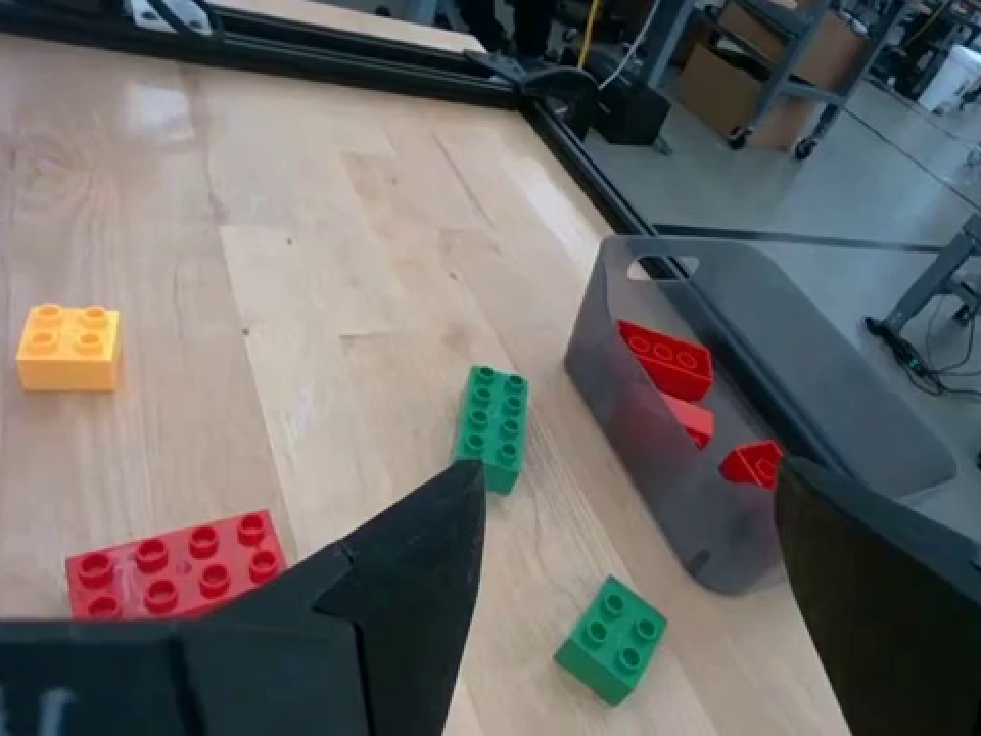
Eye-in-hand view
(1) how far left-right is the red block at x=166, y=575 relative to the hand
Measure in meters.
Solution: Left: 0.146 meters
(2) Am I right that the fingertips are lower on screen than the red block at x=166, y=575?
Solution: No
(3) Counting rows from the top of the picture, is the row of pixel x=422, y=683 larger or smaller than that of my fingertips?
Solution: Larger
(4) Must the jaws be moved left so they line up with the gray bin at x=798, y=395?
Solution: No
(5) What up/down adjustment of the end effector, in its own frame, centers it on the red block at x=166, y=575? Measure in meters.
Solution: Down: 0.087 meters
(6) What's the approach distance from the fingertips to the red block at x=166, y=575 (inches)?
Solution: Around 3.5 inches
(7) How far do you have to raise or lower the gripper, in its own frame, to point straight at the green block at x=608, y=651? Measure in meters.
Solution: Down: 0.139 meters
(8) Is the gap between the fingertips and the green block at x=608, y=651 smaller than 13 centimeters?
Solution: No
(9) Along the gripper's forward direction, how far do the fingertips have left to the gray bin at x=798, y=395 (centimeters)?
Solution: Around 28.4 centimeters
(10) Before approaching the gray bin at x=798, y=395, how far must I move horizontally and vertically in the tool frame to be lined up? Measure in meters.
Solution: Right: 0.134 meters, down: 0.102 meters
